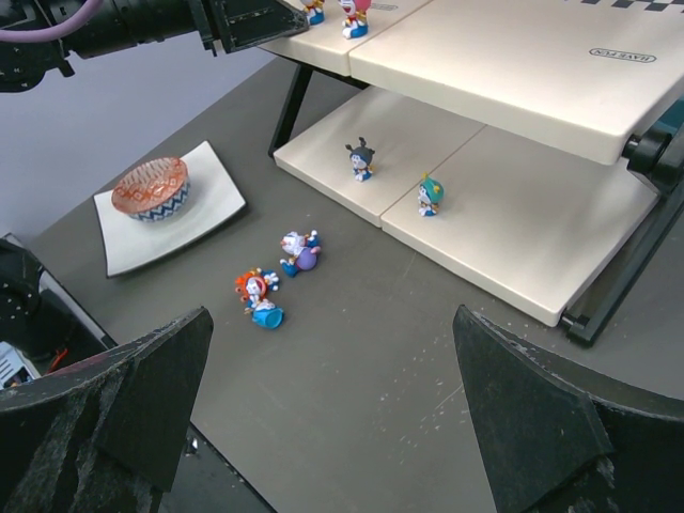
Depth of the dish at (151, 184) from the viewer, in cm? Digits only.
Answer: 64.7
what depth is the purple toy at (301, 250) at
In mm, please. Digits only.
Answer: 510
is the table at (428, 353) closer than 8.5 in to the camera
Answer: nope
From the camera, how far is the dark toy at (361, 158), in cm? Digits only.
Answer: 53.9
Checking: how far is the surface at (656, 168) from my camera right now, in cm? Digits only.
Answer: 22.9
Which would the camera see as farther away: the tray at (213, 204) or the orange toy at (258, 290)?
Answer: tray
